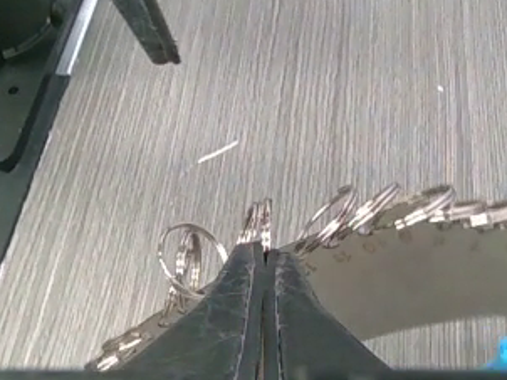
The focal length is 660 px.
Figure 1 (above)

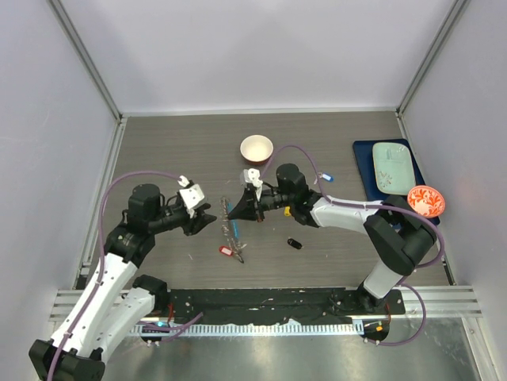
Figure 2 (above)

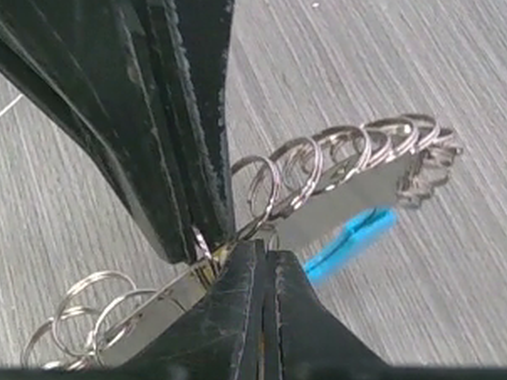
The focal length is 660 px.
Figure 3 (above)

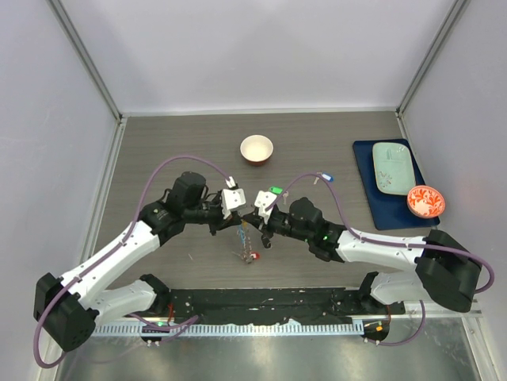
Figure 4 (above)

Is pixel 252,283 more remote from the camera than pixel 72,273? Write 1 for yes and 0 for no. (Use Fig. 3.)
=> 0
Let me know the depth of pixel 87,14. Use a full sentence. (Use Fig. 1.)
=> Relative to the camera, pixel 87,14 sits at a depth of 424 millimetres.
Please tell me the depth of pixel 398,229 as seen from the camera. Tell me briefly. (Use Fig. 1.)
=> The camera is separated from pixel 398,229 by 168 millimetres.
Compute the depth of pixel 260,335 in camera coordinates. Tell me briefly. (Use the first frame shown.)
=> In camera coordinates, pixel 260,335 has a depth of 96 millimetres.
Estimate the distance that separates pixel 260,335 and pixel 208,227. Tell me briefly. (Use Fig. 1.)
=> distance from pixel 260,335 to pixel 208,227 is roughly 235 millimetres
